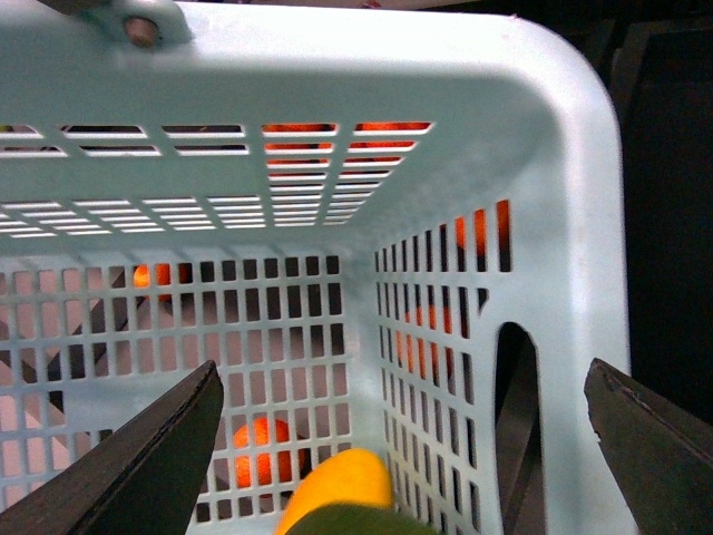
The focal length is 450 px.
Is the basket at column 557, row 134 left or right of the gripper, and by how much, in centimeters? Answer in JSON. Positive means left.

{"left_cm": -5.0}

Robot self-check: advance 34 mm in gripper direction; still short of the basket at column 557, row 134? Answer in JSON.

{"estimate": true}

